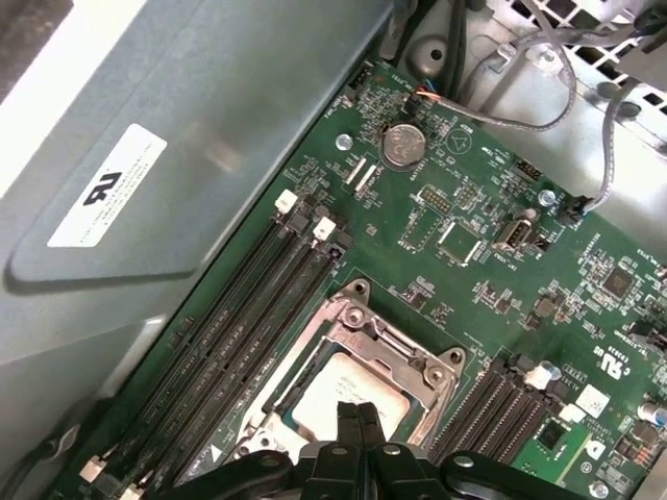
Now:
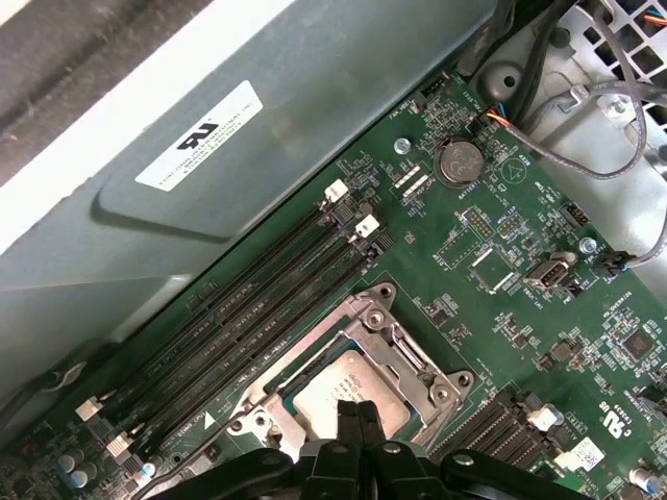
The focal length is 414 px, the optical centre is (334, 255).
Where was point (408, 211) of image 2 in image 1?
[363, 205]
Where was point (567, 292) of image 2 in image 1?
[536, 248]
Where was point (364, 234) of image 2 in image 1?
[323, 237]
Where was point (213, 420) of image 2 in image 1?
[219, 451]
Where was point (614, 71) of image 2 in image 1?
[534, 22]
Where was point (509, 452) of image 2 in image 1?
[515, 417]
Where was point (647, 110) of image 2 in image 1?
[576, 53]
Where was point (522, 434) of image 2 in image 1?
[524, 397]
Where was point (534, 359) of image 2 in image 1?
[520, 321]
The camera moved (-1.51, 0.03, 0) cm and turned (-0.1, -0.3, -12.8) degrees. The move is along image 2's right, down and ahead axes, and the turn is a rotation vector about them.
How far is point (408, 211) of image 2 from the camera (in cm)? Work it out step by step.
Match in image 1: (363, 205)
Lens distortion: small
With the camera's turn undone = (363, 205) rotated by (0.1, 0.3, 12.8) degrees = (376, 212)
Disparity in x = 376 − 408 = -32 px
Pixels from centre = 376 − 334 = 42 px
Depth = (focal length × move right − pixels from centre × move ahead) / disparity = (414 × (-1.51) − 42 × 0) / (-32) = (-625.14 − 0) / (-32) = -625.14 / (-32) = 19.5 cm
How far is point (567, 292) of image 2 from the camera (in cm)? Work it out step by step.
Match in image 1: (536, 248)
Lens distortion: small
With the camera's turn undone = (536, 248) rotated by (0.1, 0.3, 12.8) degrees = (535, 293)
Disparity in x = 535 − 567 = -32 px
Pixels from centre = 535 − 334 = 201 px
Depth = (focal length × move right − pixels from centre × move ahead) / disparity = (414 × (-1.51) − 201 × 0) / (-32) = (-625.14 − 0) / (-32) = -625.14 / (-32) = 19.5 cm
